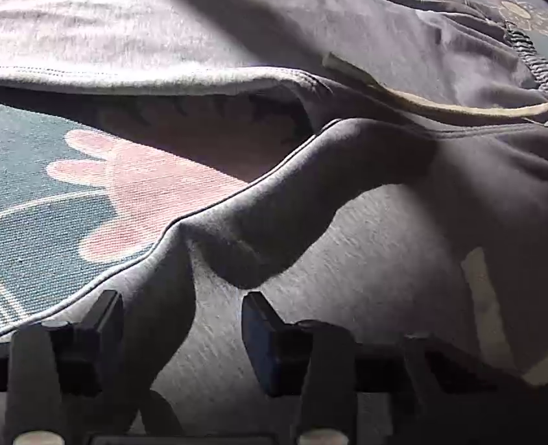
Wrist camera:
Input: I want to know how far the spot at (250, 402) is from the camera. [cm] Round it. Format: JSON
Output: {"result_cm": 17}
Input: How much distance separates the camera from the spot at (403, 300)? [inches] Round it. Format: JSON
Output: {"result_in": 8}
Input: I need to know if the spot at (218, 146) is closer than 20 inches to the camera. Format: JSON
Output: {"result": true}
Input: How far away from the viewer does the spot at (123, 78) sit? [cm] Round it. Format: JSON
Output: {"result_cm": 24}
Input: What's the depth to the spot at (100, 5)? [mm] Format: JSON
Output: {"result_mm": 308}
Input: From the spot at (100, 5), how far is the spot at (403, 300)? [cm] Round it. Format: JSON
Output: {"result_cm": 28}
